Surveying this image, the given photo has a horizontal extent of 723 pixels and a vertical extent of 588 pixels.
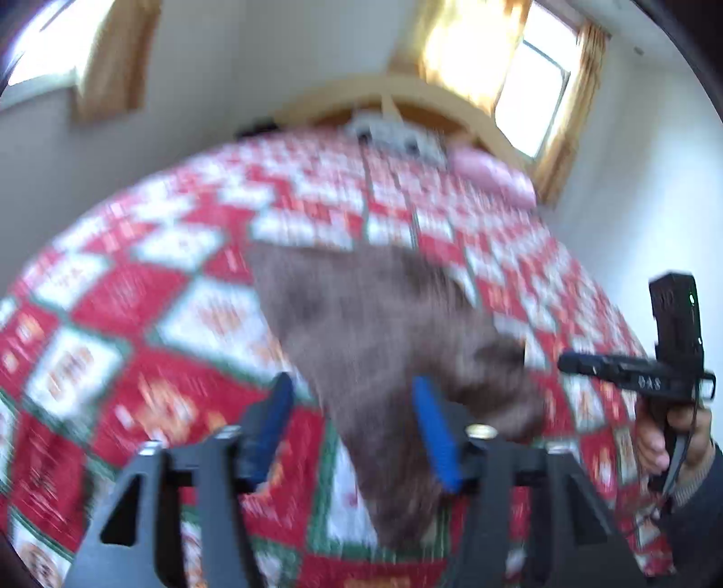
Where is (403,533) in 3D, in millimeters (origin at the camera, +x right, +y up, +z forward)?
(28, -124, 113)

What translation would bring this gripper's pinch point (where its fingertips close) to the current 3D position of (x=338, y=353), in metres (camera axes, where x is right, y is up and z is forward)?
(-0.009, 0.006, 0.043)

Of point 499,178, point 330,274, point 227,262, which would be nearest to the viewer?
point 330,274

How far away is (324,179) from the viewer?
591mm

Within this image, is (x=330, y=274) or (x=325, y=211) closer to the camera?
(x=330, y=274)

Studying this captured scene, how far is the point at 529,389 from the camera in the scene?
0.720 feet

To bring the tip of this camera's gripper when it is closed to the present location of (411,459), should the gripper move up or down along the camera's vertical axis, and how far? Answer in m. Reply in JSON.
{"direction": "down", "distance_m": 0.053}

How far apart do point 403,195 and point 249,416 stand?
0.688 m

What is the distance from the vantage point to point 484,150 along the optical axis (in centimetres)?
150.5

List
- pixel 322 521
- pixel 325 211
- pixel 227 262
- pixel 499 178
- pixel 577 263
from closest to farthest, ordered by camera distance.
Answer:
pixel 322 521, pixel 227 262, pixel 325 211, pixel 577 263, pixel 499 178

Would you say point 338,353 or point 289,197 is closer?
point 338,353

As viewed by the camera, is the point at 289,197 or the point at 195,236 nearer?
the point at 195,236

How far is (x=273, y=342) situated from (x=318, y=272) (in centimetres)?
6.7

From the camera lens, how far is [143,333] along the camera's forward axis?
0.175 metres

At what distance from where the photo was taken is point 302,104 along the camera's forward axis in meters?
1.439

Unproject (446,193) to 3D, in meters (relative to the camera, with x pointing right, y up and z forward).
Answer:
(0.336, 0.410, 0.888)

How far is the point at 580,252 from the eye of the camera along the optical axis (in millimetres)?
1742

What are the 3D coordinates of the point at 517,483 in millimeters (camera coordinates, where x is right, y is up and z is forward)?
(50, -53, 60)

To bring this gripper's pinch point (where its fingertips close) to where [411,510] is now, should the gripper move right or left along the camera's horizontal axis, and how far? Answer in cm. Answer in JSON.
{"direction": "right", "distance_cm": 3.3}

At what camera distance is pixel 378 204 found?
540mm

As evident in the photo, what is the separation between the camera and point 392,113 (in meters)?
1.443

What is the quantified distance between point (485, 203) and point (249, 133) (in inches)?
53.50

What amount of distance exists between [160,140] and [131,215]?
4.078 feet

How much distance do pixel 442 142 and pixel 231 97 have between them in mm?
1513

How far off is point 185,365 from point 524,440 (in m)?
0.289

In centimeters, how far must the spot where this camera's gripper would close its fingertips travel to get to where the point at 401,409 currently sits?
4.4

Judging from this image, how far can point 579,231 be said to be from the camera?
1.768m
